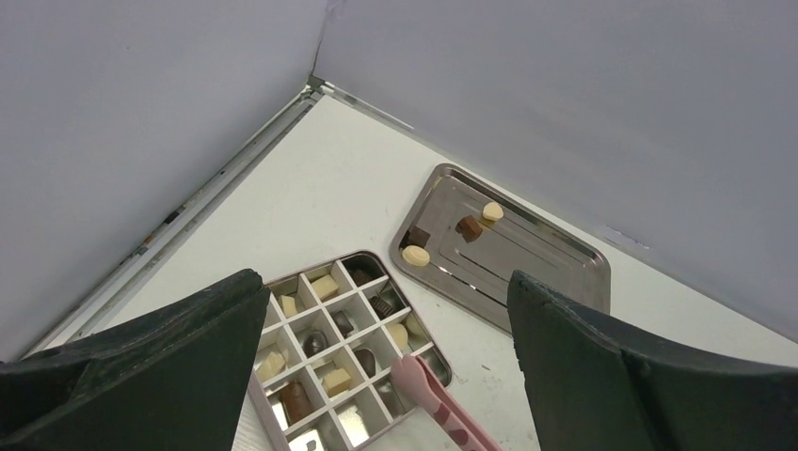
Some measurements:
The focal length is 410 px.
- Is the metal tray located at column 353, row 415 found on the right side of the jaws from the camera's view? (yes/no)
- No.
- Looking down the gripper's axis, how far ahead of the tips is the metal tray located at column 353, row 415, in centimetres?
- ~3 centimetres.
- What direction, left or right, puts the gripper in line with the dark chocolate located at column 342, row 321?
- Left.
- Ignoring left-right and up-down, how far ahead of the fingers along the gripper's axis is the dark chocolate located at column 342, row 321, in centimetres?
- ~12 centimetres.
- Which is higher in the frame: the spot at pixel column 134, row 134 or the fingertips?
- The spot at pixel column 134, row 134.
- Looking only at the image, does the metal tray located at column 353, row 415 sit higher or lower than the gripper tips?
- Lower.
